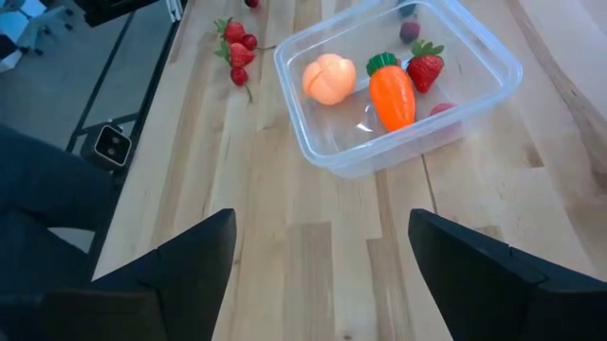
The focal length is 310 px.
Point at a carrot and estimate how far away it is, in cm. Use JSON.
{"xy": [391, 85], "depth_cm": 28.2}
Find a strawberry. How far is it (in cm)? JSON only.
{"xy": [427, 64], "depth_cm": 29.1}
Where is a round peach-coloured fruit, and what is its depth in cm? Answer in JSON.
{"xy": [329, 74], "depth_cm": 30.5}
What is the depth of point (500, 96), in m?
0.207
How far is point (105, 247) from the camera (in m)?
0.356
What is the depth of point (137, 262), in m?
0.067
